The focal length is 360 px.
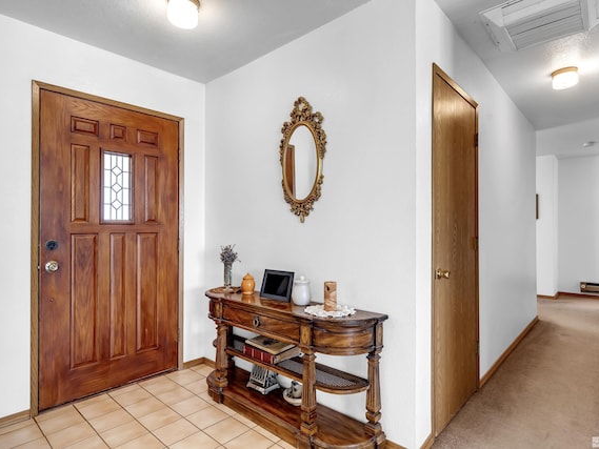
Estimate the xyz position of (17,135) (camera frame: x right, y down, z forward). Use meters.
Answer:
(-1.76, -0.56, 2.26)

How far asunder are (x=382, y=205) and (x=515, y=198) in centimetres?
243

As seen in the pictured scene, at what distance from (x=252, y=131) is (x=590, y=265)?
669 centimetres

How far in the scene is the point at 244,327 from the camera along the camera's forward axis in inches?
90.6

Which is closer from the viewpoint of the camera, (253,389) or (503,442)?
(503,442)

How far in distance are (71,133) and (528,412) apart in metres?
3.59

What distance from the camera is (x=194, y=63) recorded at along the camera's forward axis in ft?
9.33

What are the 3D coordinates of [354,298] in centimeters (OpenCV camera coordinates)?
(32, 43, 212)

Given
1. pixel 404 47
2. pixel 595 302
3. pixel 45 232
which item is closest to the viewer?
pixel 404 47

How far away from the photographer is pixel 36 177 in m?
2.32

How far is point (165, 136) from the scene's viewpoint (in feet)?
9.82

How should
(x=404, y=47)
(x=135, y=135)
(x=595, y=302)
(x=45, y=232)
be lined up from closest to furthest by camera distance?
(x=404, y=47)
(x=45, y=232)
(x=135, y=135)
(x=595, y=302)

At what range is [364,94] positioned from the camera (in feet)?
6.80

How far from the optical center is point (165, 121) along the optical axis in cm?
300

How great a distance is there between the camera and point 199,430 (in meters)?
2.15

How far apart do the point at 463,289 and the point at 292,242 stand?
1213 millimetres

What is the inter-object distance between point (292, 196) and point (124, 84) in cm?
158

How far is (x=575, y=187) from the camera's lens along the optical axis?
21.4 ft

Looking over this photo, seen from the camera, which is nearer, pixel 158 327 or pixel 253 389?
pixel 253 389

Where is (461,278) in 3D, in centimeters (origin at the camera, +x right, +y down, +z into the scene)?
(109, 36, 243)

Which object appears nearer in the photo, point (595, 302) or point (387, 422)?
point (387, 422)

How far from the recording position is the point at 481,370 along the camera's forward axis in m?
2.78

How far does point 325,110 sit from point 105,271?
1935 mm
